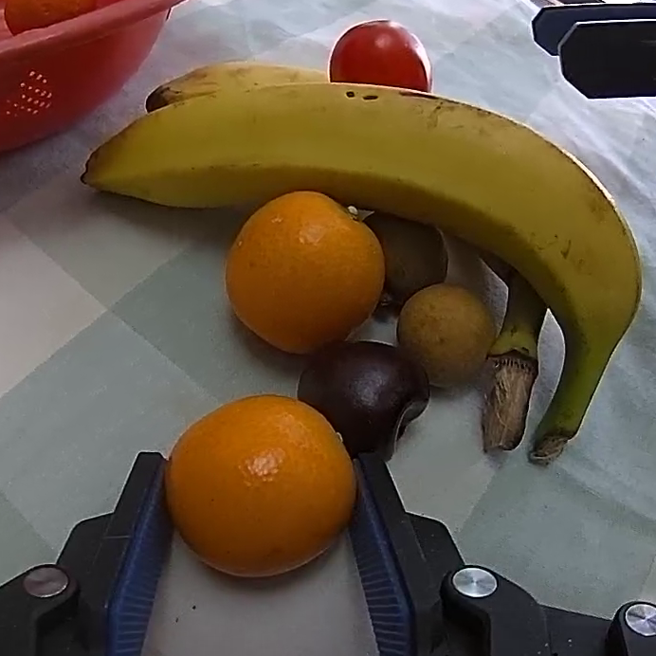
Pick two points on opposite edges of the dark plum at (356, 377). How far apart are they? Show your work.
True size ≈ 2.8 cm
Edges: (327, 346), (404, 429)
Size in the image = √((404 − 327)² + (429 − 346)²) = 113 px
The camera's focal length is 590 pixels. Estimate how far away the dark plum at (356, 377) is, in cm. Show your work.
Distance = focal length × true size / size in the image = 590 × 2.8 / 113 = 14.6 cm
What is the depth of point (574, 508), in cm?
13.8
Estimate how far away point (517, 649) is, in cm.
6.2
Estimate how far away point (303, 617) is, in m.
0.118
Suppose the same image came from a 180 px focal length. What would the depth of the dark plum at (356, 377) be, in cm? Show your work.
Distance = focal length × true size / size in the image = 180 × 2.8 / 113 = 4.5 cm
